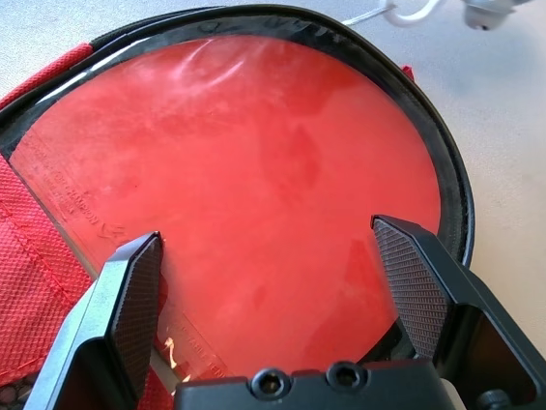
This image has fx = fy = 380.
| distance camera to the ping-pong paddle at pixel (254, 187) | 14 centimeters |
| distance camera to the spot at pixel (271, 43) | 17 centimeters |
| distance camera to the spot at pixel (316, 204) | 14 centimeters |
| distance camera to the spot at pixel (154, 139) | 15 centimeters |
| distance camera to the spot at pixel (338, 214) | 14 centimeters |
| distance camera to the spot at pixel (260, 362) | 12 centimeters |
